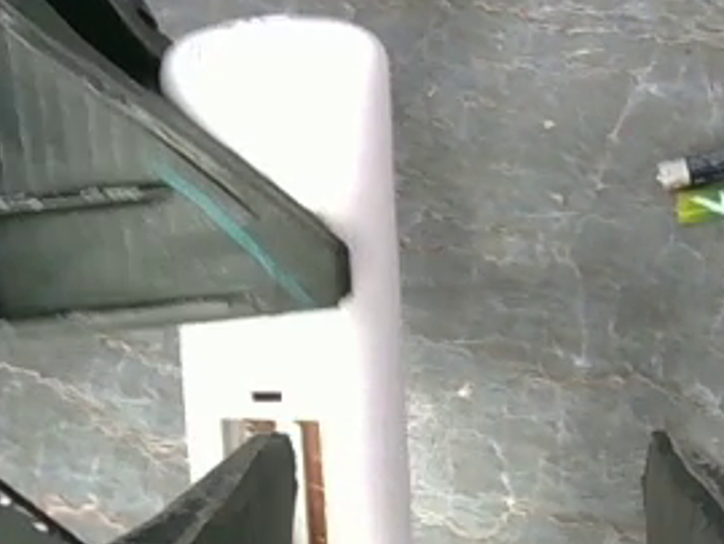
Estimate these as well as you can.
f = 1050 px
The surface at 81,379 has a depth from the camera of 40.9 cm.
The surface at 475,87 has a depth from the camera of 37.2 cm.
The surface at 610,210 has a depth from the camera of 35.0 cm.
